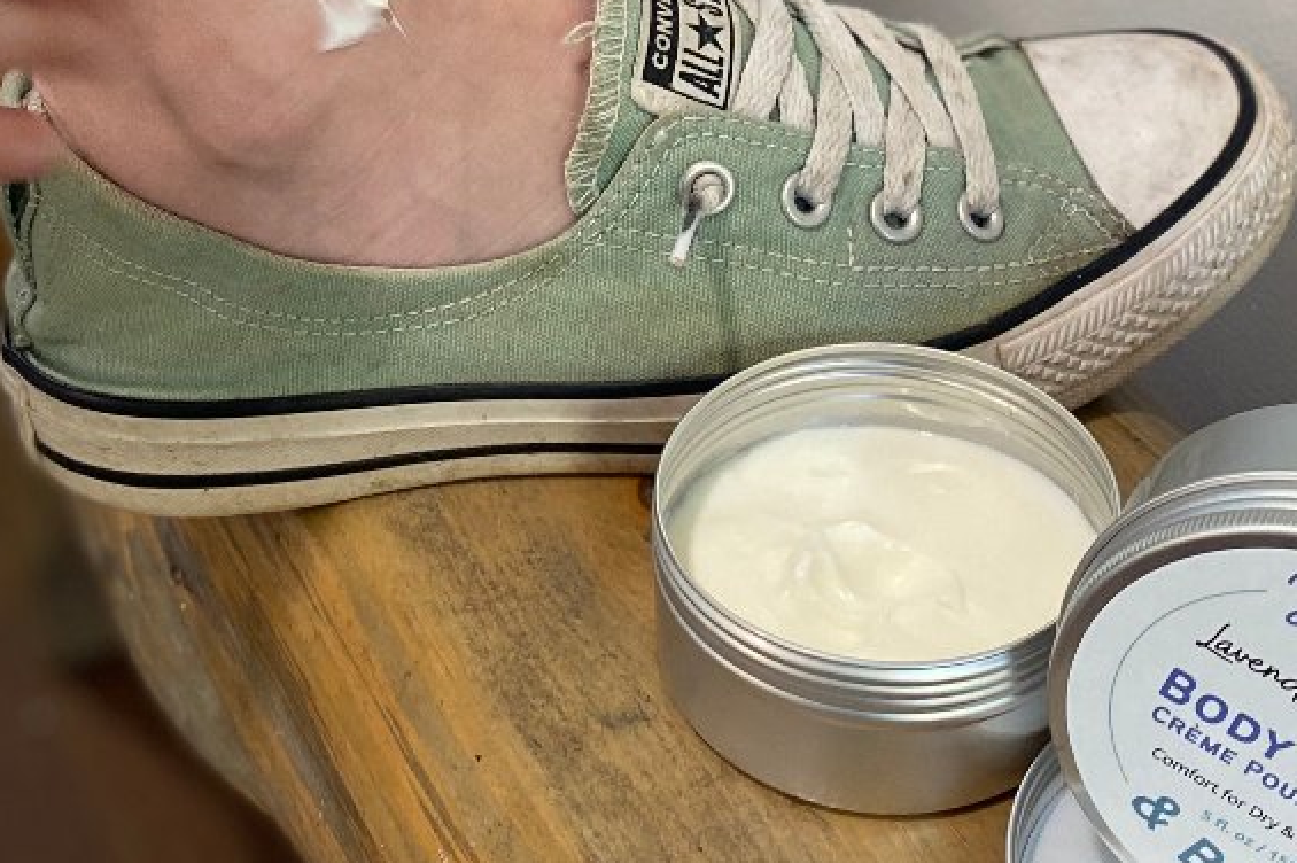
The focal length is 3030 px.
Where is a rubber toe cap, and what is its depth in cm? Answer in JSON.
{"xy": [1142, 113], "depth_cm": 60.3}
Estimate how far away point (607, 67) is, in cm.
58.0
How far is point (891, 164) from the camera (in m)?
0.593
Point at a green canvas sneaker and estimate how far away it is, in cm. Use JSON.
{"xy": [659, 253], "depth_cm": 58.2}
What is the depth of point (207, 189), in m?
0.561
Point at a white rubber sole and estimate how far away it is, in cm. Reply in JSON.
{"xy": [639, 421], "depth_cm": 59.5}
